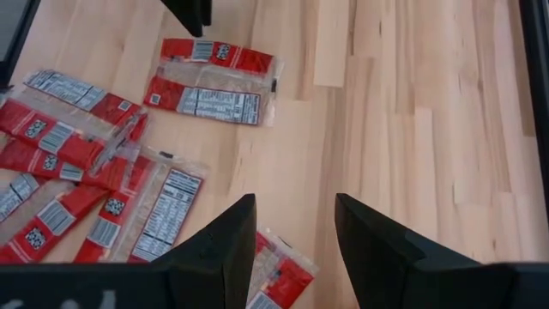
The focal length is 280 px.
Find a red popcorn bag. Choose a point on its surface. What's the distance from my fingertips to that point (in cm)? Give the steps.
Where the fingertips would meet: at (298, 204), depth ≈ 10.9 cm
Red popcorn bag: at (63, 211), depth ≈ 32.8 cm
Forward = object depth - fingertip depth = 32.8 - 10.9 = 21.9 cm
Right of the fingertips ≈ -25.7 cm
Down from the fingertips ≈ 4.6 cm
Straight-line distance = sqrt(forward^2 + right^2 + down^2) = sqrt(21.9^2 + (-25.7)^2 + 4.6^2) = 34.1 cm
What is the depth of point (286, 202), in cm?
34.3
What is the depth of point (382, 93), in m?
0.38
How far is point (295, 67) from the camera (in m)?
0.39
